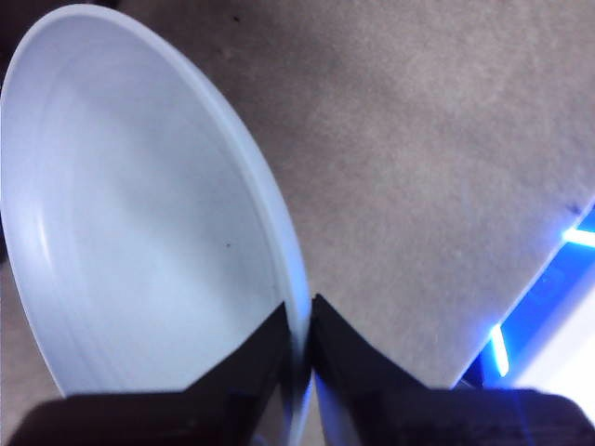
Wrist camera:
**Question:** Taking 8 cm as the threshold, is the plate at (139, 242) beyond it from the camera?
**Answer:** yep

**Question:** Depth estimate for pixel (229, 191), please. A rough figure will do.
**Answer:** Approximately 15 cm.

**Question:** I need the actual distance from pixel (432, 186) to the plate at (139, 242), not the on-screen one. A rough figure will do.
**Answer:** I'd say 18 cm.

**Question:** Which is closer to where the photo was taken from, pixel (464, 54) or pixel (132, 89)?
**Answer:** That's pixel (132, 89).

